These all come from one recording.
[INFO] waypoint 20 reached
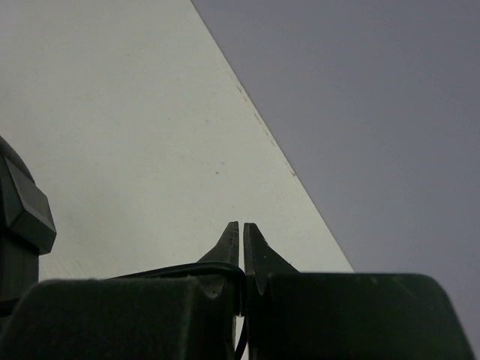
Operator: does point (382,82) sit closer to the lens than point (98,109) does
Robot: no
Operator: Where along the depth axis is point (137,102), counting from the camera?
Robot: 496 millimetres
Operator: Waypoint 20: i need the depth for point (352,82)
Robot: 554 millimetres
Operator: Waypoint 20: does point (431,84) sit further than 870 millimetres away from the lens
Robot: no
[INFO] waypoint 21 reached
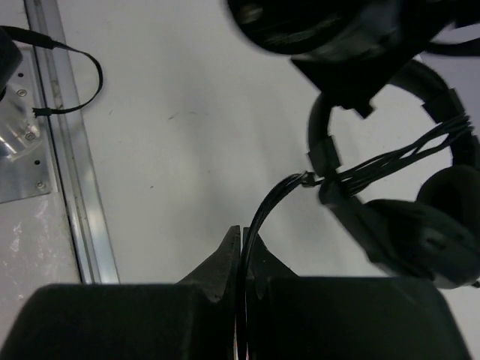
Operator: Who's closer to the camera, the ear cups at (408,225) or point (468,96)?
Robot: the ear cups at (408,225)
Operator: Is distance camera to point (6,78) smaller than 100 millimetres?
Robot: no
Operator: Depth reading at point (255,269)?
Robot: 86 millimetres
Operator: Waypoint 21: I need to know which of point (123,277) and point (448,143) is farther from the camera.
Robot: point (123,277)
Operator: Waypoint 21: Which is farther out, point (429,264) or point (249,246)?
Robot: point (429,264)
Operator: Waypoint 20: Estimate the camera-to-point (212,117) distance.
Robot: 593 millimetres
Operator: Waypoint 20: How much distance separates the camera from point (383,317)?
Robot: 31 millimetres
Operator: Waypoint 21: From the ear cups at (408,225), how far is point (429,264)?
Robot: 31 millimetres
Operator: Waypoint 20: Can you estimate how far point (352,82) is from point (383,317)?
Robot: 592 millimetres
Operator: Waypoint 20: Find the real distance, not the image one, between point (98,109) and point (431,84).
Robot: 535 millimetres
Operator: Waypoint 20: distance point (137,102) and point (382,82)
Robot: 430 millimetres
